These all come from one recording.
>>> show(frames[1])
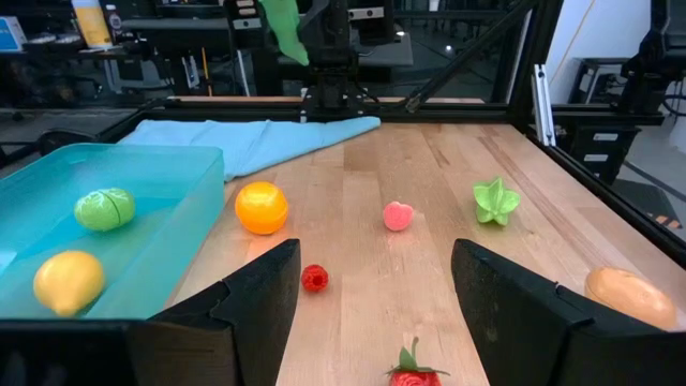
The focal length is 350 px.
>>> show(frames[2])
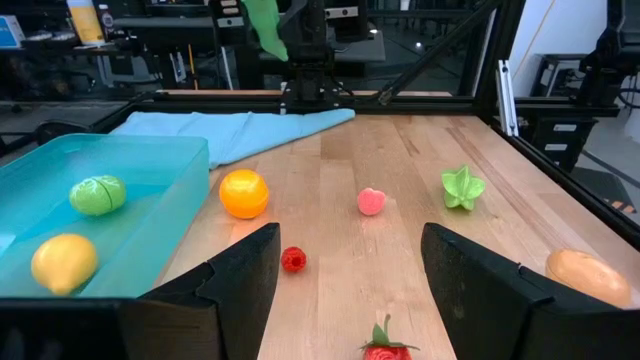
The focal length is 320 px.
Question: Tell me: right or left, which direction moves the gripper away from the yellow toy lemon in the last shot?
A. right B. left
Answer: A

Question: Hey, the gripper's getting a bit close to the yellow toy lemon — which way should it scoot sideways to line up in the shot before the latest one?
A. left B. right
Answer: A

